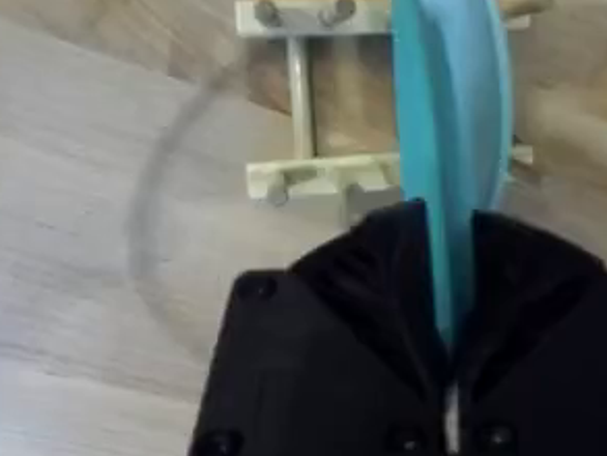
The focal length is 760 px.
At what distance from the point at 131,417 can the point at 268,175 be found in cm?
12.7

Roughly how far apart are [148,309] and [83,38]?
11.9 cm

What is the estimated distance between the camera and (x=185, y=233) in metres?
0.348

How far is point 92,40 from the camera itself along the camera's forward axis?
0.331 m

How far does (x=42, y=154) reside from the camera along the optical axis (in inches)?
13.40

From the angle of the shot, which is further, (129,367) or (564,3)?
(129,367)

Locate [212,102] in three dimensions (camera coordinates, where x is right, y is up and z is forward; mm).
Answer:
(-38, 55, 337)

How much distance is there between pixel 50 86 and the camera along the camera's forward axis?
1.098ft

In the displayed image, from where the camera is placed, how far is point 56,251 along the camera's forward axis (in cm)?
34.8

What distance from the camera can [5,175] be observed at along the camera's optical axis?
34.2 cm

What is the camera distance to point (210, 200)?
13.60 inches

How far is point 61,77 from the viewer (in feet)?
1.097

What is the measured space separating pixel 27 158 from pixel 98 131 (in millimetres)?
30

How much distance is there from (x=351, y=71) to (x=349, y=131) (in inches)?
1.05

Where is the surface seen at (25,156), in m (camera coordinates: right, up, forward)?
(-0.113, 0.031, 0.340)

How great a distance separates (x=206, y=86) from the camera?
336 mm

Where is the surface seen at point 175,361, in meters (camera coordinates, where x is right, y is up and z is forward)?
(-0.055, -0.059, 0.359)

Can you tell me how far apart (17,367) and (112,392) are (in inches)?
1.59

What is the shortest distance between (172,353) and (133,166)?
0.085 m
